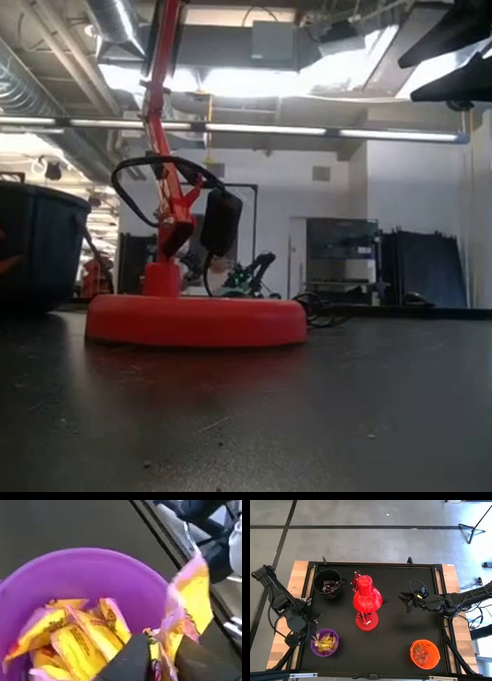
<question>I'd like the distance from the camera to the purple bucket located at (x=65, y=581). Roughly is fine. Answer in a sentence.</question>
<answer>It's 249 mm away.</answer>
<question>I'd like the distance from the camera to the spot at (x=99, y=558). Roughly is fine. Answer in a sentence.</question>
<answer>It's 236 mm away.</answer>
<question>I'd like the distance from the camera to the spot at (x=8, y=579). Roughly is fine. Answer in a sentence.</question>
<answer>It's 210 mm away.</answer>
